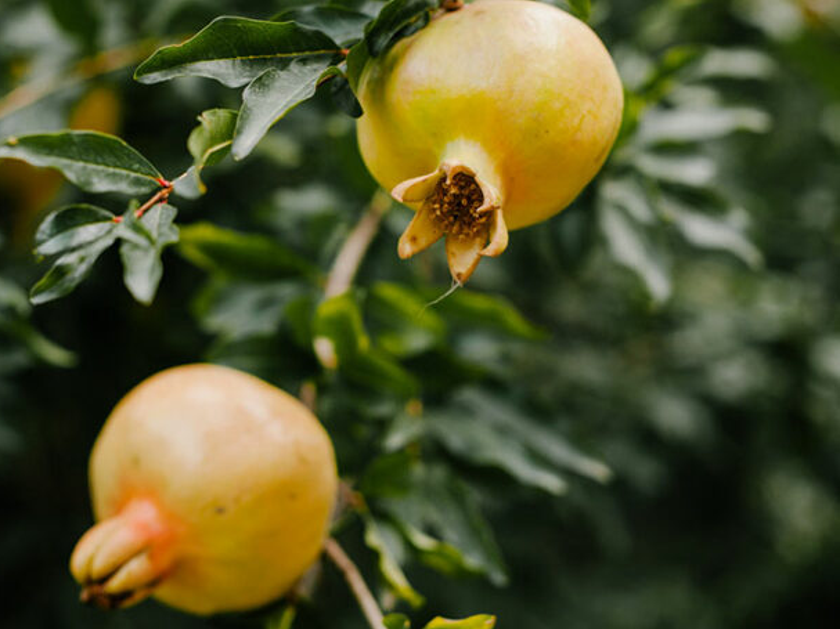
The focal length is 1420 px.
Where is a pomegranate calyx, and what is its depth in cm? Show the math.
Pixel: (454, 217)
Edges: (408, 179), (498, 255)
Apparent size = √((498 - 408)² + (255 - 179)²) = 118 px
Physical size ≈ 3.2 cm
Distance from the camera = focal length · physical size / apparent size = 1420 · 3.2 / 118 = 38.5 cm
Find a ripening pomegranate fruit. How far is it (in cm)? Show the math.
Pixel: (487, 122)
Edges: (399, 243), (590, 28)
Apparent size = √((590 - 399)² + (243 - 28)²) = 288 px
Physical size ≈ 7.7 cm
Distance from the camera = focal length · physical size / apparent size = 1420 · 7.7 / 288 = 38.0 cm
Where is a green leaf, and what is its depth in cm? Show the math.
Pixel: (237, 51)
Edges: (137, 68), (331, 39)
Apparent size = √((331 - 137)² + (68 - 39)²) = 196 px
Physical size ≈ 5.4 cm
Distance from the camera = focal length · physical size / apparent size = 1420 · 5.4 / 196 = 39.1 cm
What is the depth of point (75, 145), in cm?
40.9
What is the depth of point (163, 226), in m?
0.388
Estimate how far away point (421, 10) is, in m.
0.409
